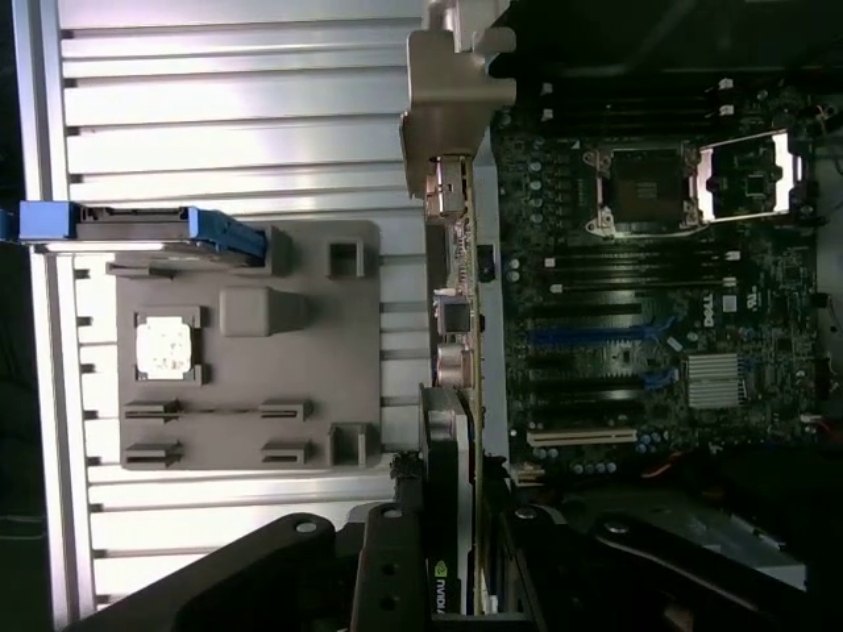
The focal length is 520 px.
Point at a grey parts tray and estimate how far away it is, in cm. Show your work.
Pixel: (250, 368)
Opposite edges: (118, 346), (378, 344)
Size in pixels = sqrt((378 - 118)^2 + (346 - 344)^2) = 260 px
True size: about 21.5 cm
Distance from the camera = focal length * true size / size in pixels = 520 * 21.5 / 260 = 43.0 cm
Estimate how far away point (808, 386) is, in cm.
42.9
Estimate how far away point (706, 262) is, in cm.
42.2
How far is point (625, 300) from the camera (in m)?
0.422
